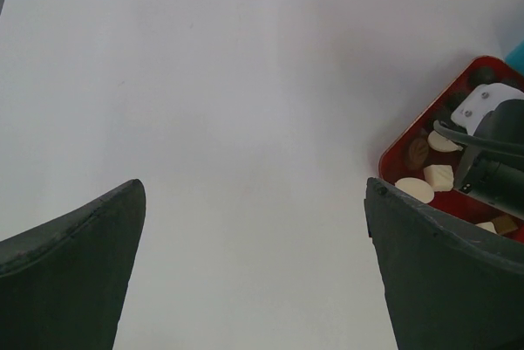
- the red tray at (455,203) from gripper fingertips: 0.332 metres
